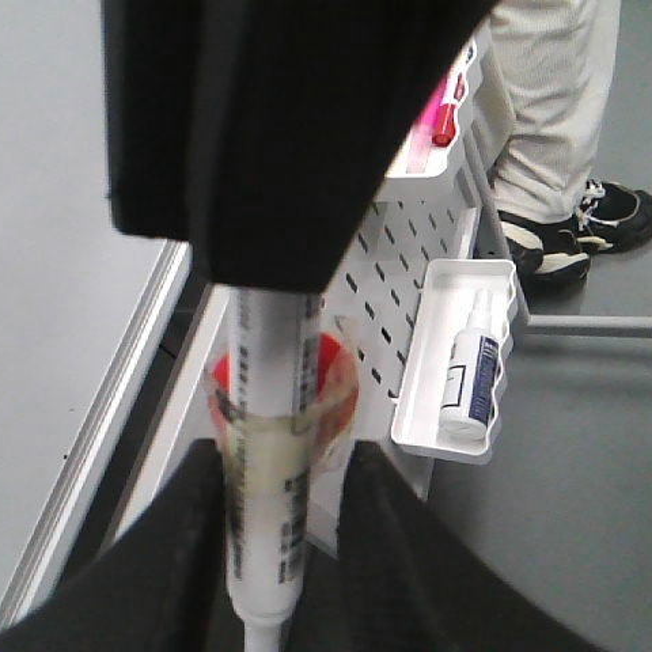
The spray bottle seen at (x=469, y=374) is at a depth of 23 in.
